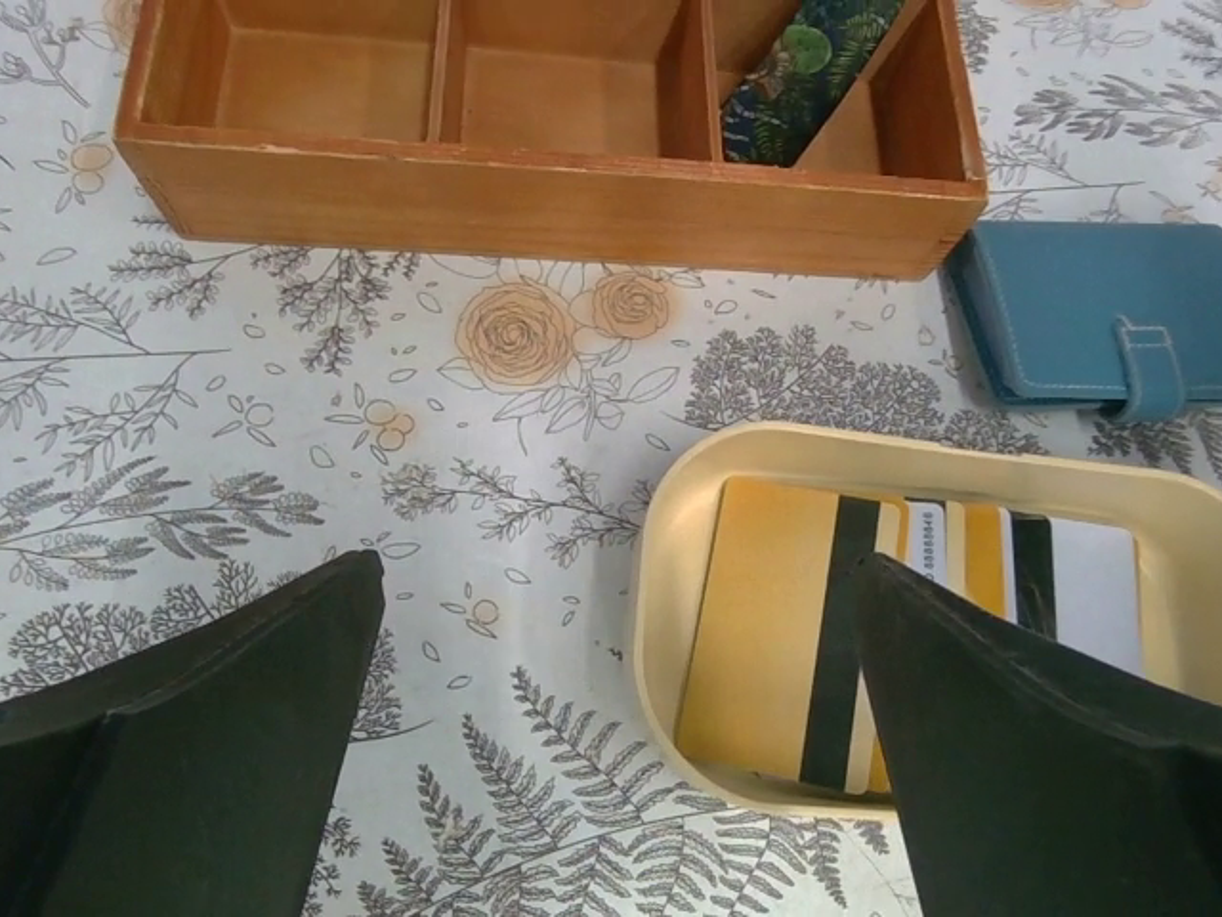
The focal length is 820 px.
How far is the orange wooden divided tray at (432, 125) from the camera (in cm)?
24.5
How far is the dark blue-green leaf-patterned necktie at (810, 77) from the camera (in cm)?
29.3
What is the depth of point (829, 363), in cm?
28.5
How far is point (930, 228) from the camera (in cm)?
26.9
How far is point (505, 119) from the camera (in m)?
0.296
